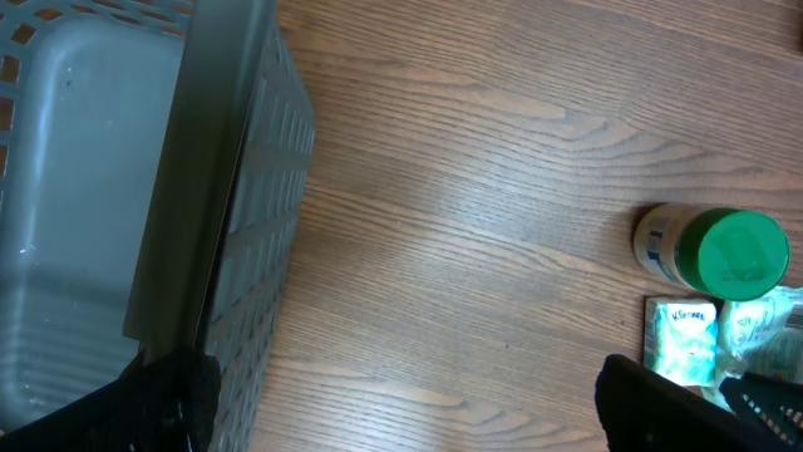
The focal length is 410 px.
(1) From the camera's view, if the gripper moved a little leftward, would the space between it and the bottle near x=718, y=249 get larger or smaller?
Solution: larger
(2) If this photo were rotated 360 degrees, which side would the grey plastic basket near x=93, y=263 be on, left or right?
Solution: left
